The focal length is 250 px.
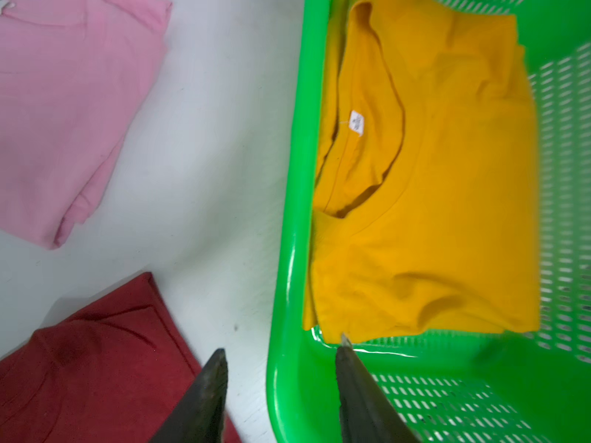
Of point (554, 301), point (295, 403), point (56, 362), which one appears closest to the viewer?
point (295, 403)

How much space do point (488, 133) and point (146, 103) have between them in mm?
316

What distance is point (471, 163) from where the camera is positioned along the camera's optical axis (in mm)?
234

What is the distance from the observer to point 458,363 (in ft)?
0.800

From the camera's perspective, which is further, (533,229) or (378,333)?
(533,229)

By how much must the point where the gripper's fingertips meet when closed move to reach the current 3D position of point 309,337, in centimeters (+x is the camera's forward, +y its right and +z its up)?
(12.4, 1.5, -4.6)

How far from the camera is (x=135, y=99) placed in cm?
20.6

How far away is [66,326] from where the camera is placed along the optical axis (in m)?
0.185

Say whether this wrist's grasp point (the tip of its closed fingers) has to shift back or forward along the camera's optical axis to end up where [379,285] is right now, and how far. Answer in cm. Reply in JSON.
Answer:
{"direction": "forward", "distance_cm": 11.1}

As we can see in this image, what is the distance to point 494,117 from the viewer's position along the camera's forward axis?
0.239 meters

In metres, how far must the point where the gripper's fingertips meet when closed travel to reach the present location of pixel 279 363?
0.036

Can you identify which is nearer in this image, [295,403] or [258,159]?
[295,403]

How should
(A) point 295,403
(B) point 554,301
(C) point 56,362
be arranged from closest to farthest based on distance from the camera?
(A) point 295,403, (C) point 56,362, (B) point 554,301

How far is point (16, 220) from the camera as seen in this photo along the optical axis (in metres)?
0.188

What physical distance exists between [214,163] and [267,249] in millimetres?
87

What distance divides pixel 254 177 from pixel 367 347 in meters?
0.179

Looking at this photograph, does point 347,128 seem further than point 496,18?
No

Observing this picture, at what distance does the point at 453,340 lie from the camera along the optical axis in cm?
24.3

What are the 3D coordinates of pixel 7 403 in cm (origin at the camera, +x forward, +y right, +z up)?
(18.5, -22.4, -13.3)

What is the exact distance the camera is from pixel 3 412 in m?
0.184

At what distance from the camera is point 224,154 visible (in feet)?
0.737

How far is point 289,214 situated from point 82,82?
0.213 m

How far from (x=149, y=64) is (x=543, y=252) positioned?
0.376 m

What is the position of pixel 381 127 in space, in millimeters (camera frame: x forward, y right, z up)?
(205, 70, 72)

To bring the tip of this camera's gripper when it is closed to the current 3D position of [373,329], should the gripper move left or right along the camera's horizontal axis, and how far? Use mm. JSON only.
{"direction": "right", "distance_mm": 66}

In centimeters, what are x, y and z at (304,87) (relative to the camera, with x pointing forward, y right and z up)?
(14.2, 0.5, 7.2)

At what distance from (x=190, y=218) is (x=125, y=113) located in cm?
9.9
